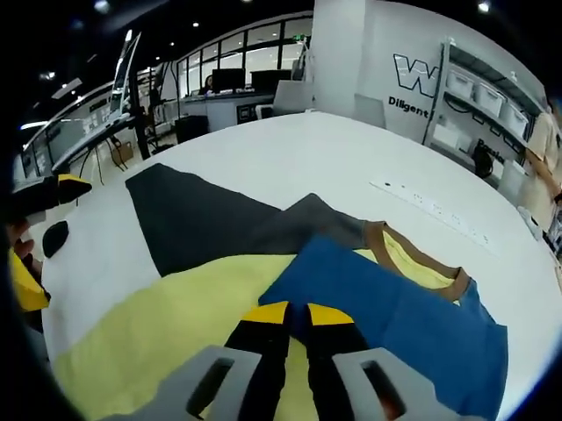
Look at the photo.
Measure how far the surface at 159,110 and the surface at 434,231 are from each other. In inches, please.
roughly 191.0 inches
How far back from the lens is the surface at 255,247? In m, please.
roughly 0.161 meters
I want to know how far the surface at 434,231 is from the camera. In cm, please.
roughly 20.1 centimeters
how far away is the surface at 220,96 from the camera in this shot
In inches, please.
roughly 69.2 inches
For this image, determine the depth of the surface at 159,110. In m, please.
roughly 2.845 meters
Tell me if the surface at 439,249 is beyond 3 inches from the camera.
yep
